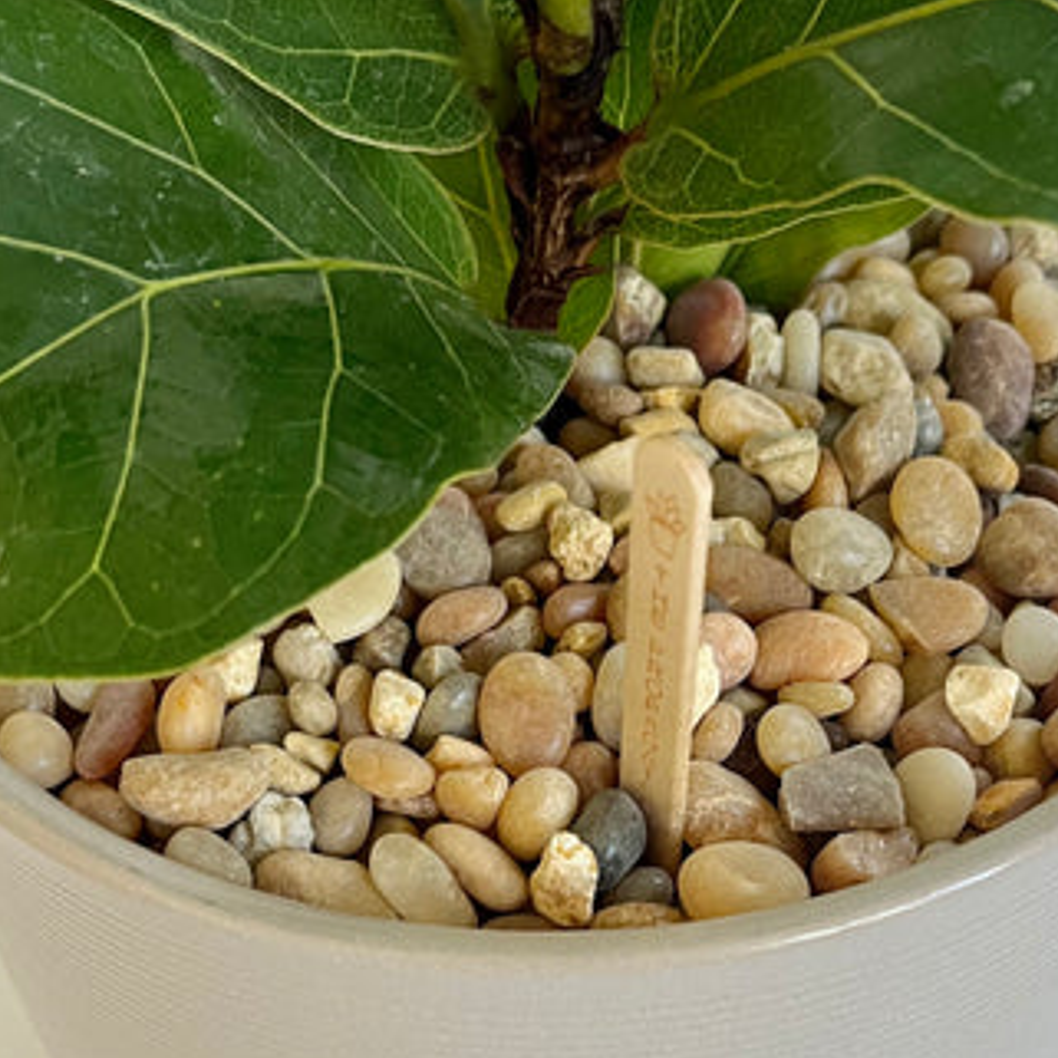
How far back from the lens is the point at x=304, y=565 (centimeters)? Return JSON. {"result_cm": 46.3}
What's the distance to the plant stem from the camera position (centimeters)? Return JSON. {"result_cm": 53.7}
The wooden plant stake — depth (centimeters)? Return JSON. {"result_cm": 51.6}
